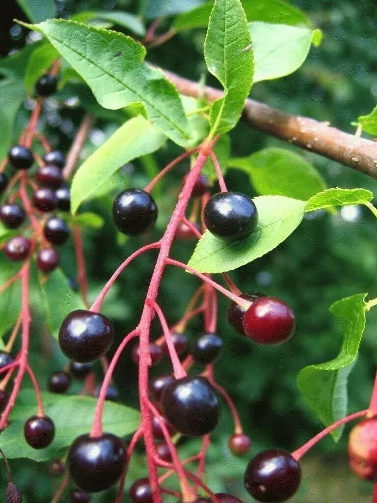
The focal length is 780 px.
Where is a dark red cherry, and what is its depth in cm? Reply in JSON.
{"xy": [191, 405], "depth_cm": 10.6}
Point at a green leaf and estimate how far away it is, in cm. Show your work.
Location: (119, 73)
Opposite edges: (49, 20), (189, 135)
Size in the image = √((189 - 49)² + (135 - 20)²) = 181 px
True size ≈ 3.1 cm
Distance from the camera = focal length · true size / size in the image = 780 · 3.1 / 181 = 13.4 cm
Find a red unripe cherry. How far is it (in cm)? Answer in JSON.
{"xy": [269, 321], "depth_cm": 11.4}
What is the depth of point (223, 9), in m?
0.127
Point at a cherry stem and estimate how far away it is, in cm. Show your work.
Location: (325, 433)
Opposite edges: (292, 456), (367, 410)
Size in the image = √((367 - 292)² + (456 - 410)²) = 88 px
True size ≈ 1.3 cm
Distance from the camera = focal length · true size / size in the image = 780 · 1.3 / 88 = 11.5 cm
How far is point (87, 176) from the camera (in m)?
0.150
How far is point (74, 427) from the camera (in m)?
0.151
